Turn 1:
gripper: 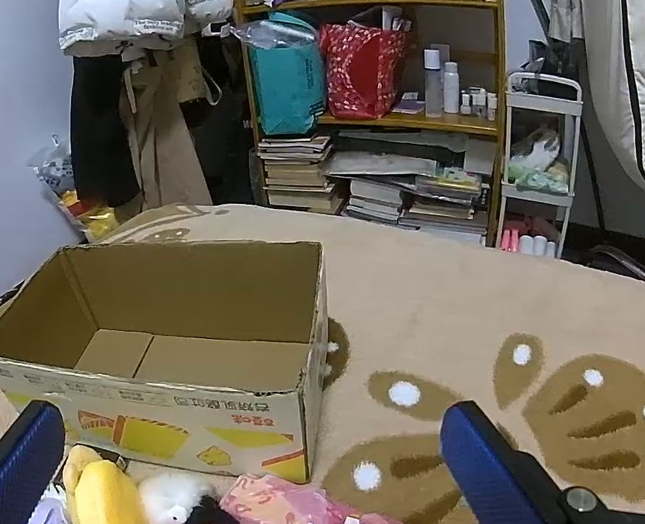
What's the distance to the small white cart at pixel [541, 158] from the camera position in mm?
It's roughly 1048 millimetres from the lens.

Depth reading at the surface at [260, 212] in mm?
Around 701 millimetres.

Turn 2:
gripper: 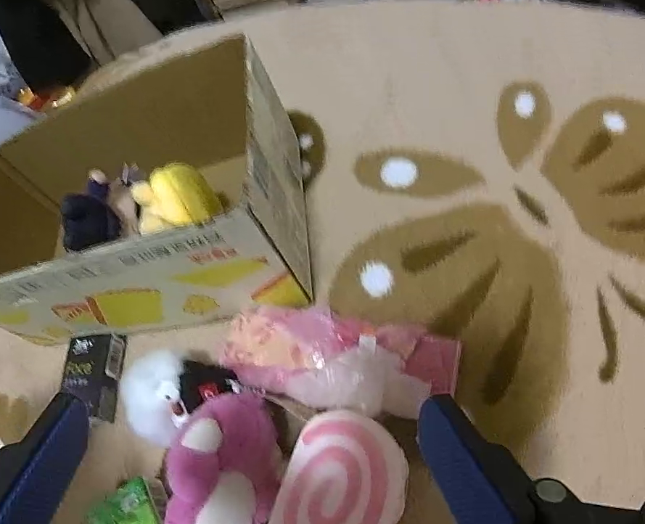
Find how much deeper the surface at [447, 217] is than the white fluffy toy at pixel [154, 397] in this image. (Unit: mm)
It's 59 millimetres deeper.

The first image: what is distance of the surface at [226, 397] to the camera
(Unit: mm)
I'd say 235 millimetres.

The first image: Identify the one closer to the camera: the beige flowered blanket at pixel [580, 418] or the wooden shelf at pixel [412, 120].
The beige flowered blanket, it seems.

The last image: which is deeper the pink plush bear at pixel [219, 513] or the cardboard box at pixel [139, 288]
The cardboard box is farther.

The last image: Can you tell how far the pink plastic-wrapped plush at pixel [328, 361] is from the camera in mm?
I'd estimate 234 millimetres.

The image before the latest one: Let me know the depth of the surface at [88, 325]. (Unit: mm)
Around 409 millimetres.

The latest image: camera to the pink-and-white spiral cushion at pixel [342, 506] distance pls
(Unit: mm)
About 174 millimetres.

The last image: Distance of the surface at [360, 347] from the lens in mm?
Around 239 millimetres.

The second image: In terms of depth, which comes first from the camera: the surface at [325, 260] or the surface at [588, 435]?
The surface at [588, 435], by the look of it.

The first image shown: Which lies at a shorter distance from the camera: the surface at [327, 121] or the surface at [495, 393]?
The surface at [495, 393] is nearer the lens.

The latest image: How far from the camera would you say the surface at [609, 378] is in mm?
That's 209 millimetres.

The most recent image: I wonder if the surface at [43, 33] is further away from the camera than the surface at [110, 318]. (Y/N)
Y

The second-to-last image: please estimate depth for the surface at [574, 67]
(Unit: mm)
That's 877 millimetres.

